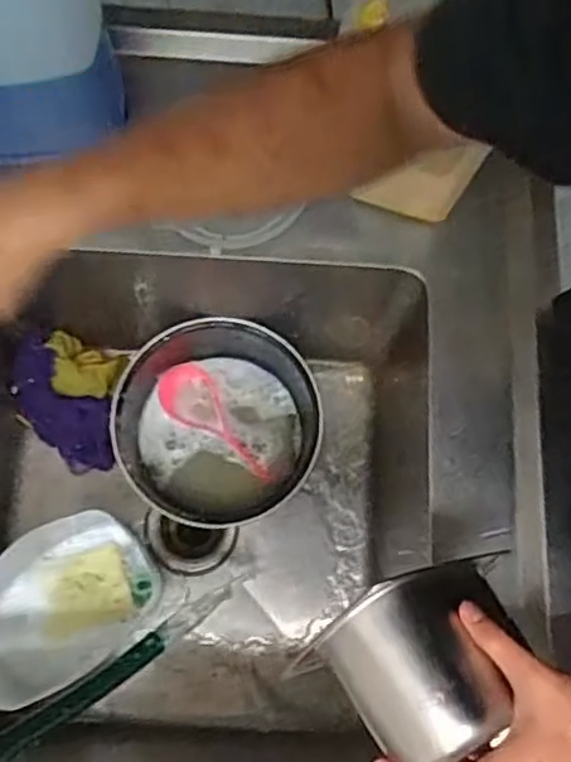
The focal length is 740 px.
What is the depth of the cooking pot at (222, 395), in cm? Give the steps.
Edge pixels: (110, 422), (323, 422)
Actual size ≈ 25.8 cm
Size in the image = 323 - 110 = 213 px
Depth = focal length * actual size / size in the image = 740 * 25.8 / 213 = 89.6 cm
